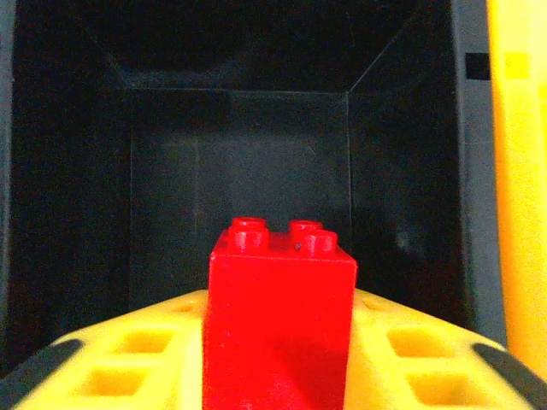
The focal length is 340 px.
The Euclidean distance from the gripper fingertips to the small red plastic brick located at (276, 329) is 2 centimetres.
